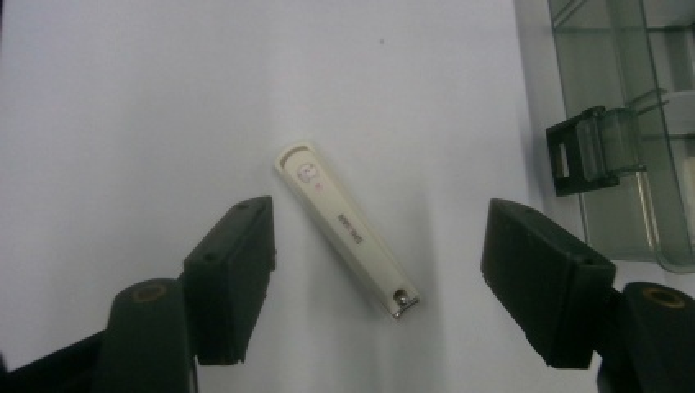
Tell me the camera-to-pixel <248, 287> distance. 76 mm.
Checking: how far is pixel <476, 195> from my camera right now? 136 mm.
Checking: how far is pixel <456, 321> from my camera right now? 129 mm.
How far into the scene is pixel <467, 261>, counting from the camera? 132 mm.
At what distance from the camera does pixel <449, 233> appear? 133 mm.
